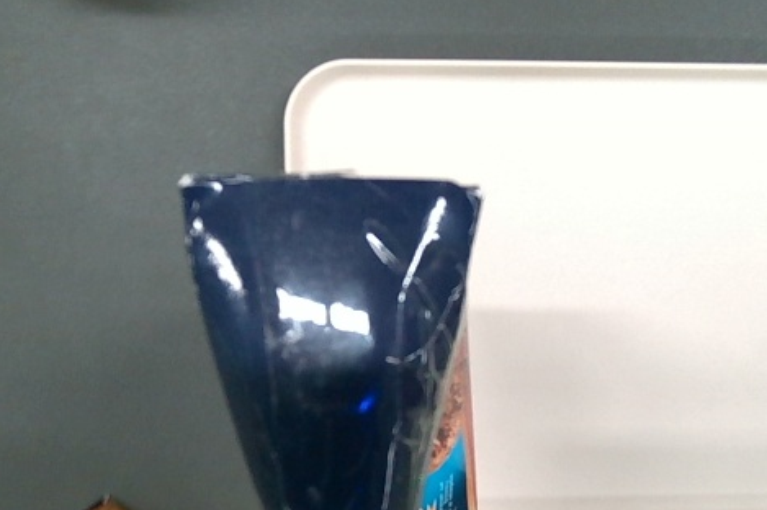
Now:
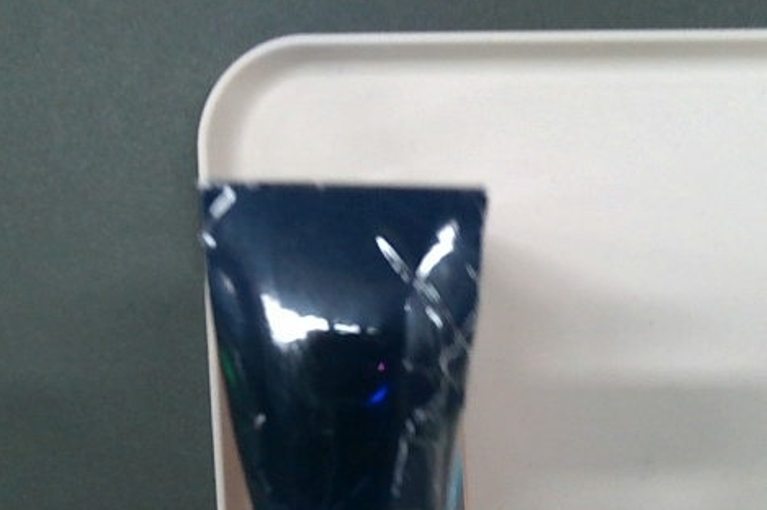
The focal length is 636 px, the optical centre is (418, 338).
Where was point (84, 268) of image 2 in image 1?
hidden
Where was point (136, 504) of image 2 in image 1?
hidden
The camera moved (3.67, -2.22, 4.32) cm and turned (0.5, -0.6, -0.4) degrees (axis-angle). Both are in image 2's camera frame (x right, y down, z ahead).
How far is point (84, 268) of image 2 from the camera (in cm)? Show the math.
In image 1: hidden, so can't triangulate
Estimated depth ≈ 20.2 cm
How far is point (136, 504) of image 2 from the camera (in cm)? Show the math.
In image 1: hidden, so can't triangulate
Estimated depth ≈ 21.3 cm
